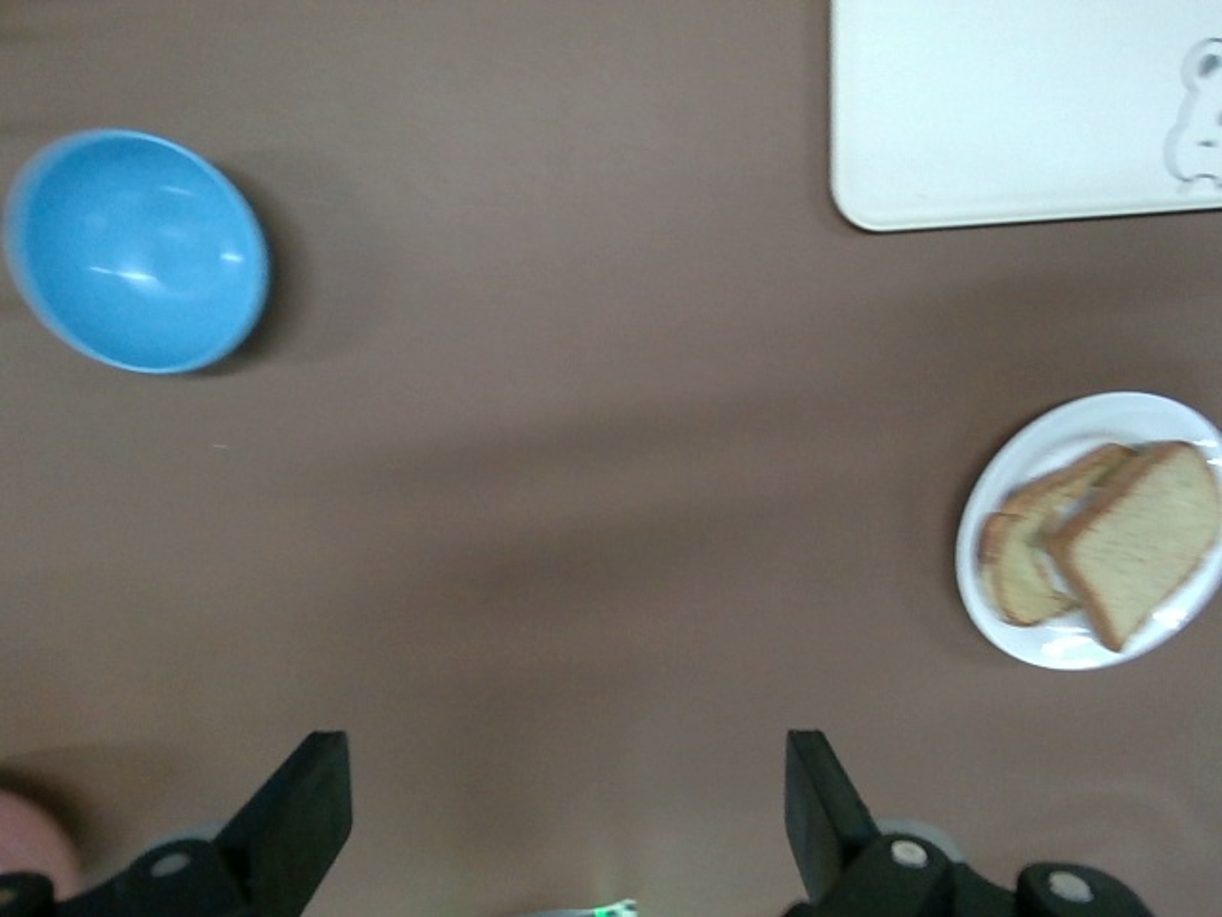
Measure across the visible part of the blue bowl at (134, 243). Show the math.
True size ≈ 13.2 cm
Edges: (86, 351), (186, 150)
Size in pixels = √((186 − 86)² + (351 − 150)²) = 225 px
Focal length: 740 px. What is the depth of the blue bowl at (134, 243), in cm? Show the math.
Distance from the camera = focal length × true size / size in pixels = 740 × 13.2 / 225 = 43.4 cm
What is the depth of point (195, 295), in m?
0.471
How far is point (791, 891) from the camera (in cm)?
64.5
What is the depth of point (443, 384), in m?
0.511
